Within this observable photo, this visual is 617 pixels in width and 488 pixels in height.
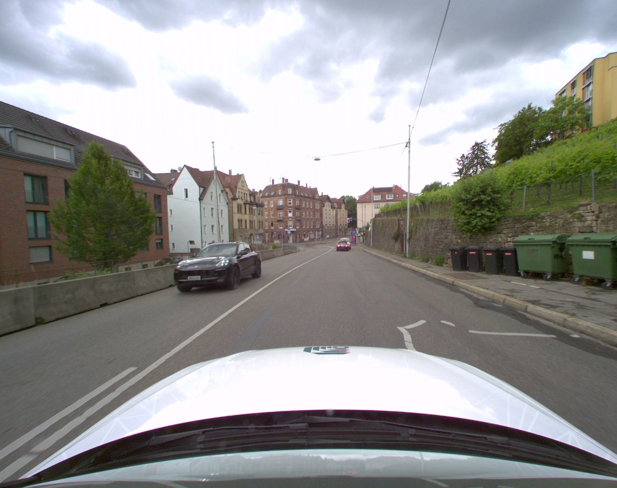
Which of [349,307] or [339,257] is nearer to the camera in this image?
[349,307]

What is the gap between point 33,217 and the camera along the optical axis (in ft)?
74.9

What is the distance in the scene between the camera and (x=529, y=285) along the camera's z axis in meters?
8.02

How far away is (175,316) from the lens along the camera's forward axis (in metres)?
6.24

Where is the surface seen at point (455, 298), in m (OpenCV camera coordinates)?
(4.00, 1.46, 7.36)

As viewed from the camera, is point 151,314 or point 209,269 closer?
point 151,314

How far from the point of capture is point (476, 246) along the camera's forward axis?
36.3 feet

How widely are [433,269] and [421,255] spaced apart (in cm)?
454

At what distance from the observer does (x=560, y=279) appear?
8512mm

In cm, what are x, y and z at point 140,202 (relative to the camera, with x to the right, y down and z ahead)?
(-871, -213, 1491)

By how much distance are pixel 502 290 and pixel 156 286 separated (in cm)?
1104

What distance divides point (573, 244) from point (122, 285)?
13325 mm

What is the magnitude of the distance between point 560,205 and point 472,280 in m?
4.77

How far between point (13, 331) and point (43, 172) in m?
24.5

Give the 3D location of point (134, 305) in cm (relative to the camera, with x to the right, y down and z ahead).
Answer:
(-472, 164, 785)

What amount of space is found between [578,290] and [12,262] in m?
31.8

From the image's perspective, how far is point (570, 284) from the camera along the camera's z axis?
25.4 feet

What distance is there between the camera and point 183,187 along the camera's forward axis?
45580 millimetres

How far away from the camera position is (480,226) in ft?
36.9

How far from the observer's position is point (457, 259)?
11.7 metres

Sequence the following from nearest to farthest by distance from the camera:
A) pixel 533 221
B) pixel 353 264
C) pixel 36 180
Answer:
1. pixel 533 221
2. pixel 353 264
3. pixel 36 180

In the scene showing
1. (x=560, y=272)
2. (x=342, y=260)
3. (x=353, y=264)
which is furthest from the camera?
(x=342, y=260)

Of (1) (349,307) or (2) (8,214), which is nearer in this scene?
(1) (349,307)
